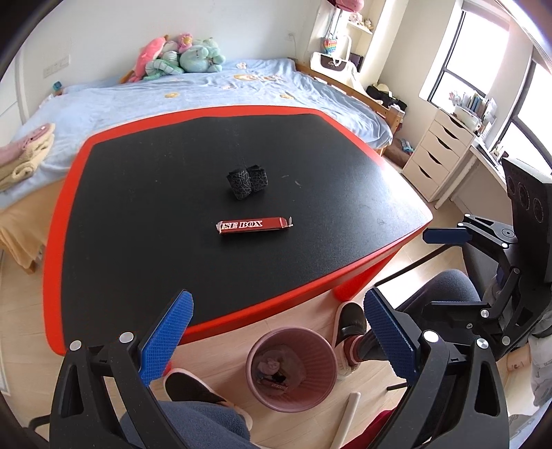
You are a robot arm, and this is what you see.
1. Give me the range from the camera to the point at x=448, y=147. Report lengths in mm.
The point at x=448, y=147 sits about 1062 mm away.
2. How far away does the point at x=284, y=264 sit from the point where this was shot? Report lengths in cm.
Its depth is about 25.0 cm.
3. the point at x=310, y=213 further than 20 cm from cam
Yes.
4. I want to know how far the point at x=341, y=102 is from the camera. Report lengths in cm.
About 98.5 cm from the camera.
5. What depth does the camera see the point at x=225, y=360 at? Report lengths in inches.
21.6 in or so.
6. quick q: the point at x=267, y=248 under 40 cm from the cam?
Yes.
